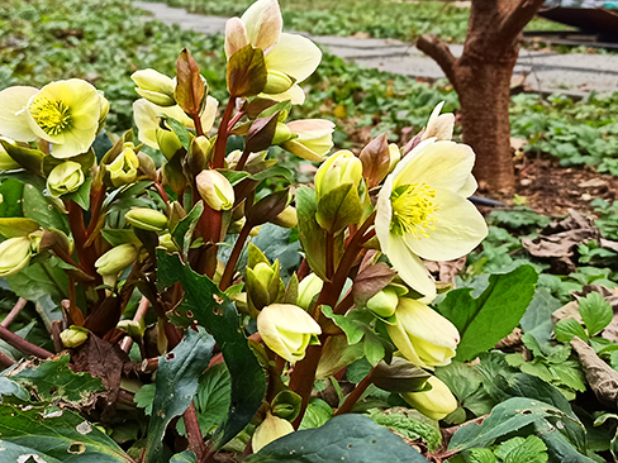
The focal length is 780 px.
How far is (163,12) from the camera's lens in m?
8.62

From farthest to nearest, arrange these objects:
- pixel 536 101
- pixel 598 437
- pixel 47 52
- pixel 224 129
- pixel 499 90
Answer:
pixel 47 52, pixel 536 101, pixel 499 90, pixel 598 437, pixel 224 129

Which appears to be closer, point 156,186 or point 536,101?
point 156,186

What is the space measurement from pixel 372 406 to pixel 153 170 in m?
0.37

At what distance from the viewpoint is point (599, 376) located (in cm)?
101

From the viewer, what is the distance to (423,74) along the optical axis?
4.43 m

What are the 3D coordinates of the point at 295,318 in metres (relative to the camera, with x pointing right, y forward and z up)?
(-0.01, 0.60, -0.07)

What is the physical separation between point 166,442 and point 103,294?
0.59 feet

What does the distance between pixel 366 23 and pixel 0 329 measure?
23.5 ft

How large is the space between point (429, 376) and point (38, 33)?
17.8 feet

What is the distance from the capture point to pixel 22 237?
0.84 m

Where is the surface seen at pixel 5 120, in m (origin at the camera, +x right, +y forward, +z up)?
(-0.31, 0.81, 0.12)

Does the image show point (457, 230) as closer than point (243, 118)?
Yes

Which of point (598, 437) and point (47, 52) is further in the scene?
point (47, 52)

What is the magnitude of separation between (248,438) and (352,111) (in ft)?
8.30

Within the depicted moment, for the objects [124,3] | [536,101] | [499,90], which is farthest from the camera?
[124,3]

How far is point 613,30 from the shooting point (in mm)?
6020

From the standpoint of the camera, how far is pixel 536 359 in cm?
108

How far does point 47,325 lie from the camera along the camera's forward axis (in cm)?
105

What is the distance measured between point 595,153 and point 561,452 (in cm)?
199

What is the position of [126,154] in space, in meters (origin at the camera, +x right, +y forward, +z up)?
(-0.20, 0.84, 0.08)

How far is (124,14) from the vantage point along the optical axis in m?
7.03

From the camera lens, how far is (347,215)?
59 cm
